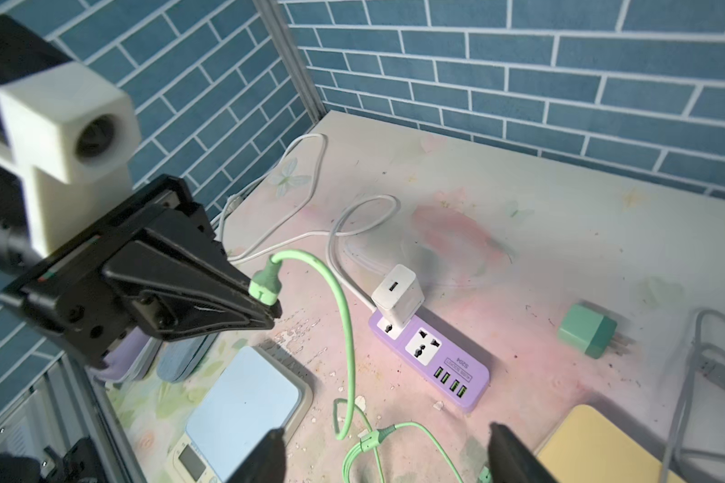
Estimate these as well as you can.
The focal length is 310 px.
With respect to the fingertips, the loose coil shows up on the left side of the frame.
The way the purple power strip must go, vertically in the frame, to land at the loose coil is down.
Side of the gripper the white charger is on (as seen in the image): right
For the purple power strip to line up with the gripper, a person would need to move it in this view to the left.
